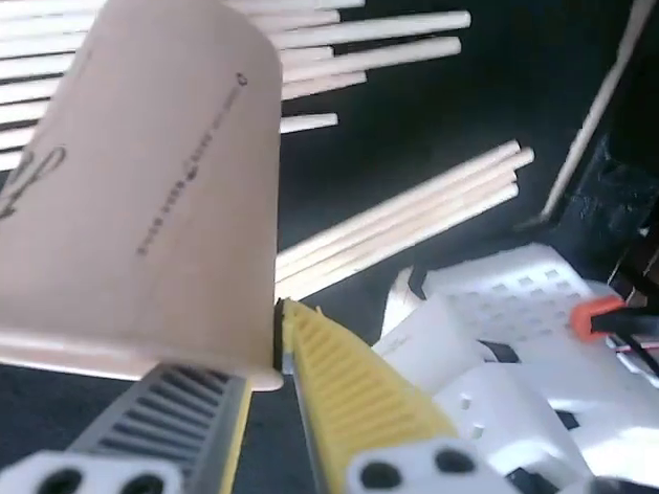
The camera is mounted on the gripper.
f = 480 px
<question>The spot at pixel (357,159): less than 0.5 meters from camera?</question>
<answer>yes</answer>
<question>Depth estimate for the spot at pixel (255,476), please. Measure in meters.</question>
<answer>approximately 0.273 meters</answer>
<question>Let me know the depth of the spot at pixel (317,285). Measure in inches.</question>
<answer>approximately 8.5 inches</answer>
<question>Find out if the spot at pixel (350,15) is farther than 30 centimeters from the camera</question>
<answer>no</answer>
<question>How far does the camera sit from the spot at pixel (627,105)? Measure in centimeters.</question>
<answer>approximately 18.6 centimeters</answer>
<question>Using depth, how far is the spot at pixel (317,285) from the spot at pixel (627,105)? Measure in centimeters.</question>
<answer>approximately 14.3 centimeters</answer>
